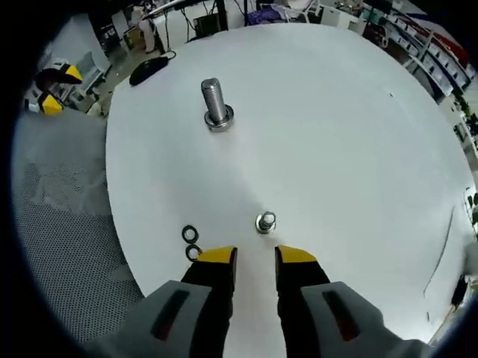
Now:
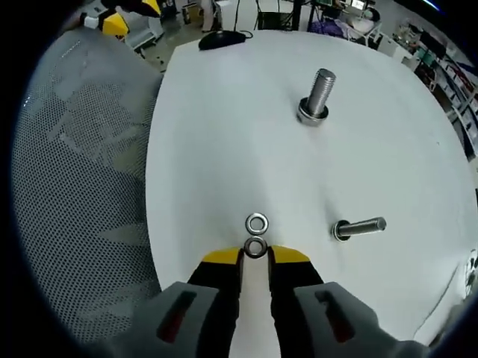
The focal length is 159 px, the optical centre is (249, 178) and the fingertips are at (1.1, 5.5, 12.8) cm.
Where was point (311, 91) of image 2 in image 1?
[207, 102]
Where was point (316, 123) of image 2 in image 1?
[225, 127]
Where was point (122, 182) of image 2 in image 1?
[108, 226]
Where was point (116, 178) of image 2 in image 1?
[104, 223]
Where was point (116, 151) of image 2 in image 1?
[98, 197]
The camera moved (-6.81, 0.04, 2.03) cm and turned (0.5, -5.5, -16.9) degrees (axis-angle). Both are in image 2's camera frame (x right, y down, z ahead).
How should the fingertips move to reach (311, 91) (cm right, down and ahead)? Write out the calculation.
In image 1: (207, 102)
Lens distortion: too large to triangulate
Depth: about 13.4 cm
Right of the camera: about 6.3 cm
Down from the camera: about -8.9 cm
Offset = (right, down, depth) - fingertips = (6.3, -8.9, 13.4) - (1.1, 5.5, 12.8) = (5.2, -14.4, 0.6) cm
Between the fingers? no
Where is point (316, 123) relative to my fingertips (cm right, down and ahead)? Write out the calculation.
In image 1: (225, 127)
Lens distortion: too large to triangulate
Depth: about 16.0 cm
Right of the camera: about 7.5 cm
Down from the camera: about -6.2 cm
Offset = (right, down, depth) - fingertips = (7.5, -6.2, 16.0) - (1.1, 5.5, 12.8) = (6.4, -11.7, 3.2) cm
Between the fingers? no
